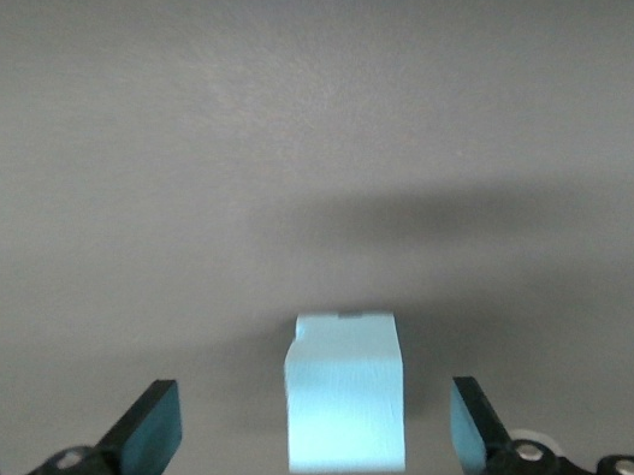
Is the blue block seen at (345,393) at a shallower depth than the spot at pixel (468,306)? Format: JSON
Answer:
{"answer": true}
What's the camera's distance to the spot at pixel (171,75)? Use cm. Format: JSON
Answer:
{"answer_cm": 26.3}
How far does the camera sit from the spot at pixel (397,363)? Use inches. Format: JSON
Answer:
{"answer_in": 8.8}
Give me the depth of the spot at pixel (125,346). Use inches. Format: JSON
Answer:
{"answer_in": 11.6}
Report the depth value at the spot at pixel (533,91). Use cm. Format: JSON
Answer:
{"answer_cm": 25.1}
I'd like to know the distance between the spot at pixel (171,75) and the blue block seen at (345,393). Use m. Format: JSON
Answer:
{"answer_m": 0.195}
